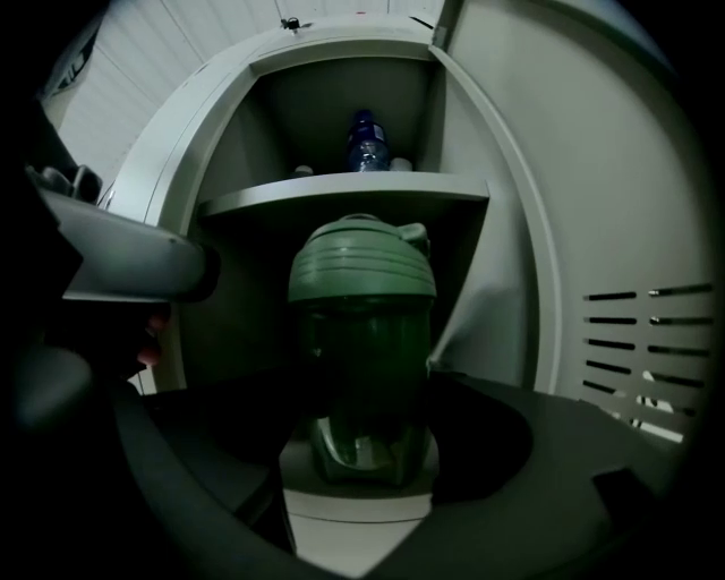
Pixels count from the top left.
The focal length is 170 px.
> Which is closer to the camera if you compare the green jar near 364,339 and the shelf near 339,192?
green jar
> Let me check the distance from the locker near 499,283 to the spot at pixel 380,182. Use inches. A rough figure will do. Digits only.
5
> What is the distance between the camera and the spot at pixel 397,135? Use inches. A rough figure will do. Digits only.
11
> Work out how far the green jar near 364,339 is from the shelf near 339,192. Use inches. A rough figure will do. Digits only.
4
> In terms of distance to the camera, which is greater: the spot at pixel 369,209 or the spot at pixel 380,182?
spot at pixel 369,209
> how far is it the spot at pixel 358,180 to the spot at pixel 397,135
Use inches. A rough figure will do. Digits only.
11
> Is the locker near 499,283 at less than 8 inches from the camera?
yes
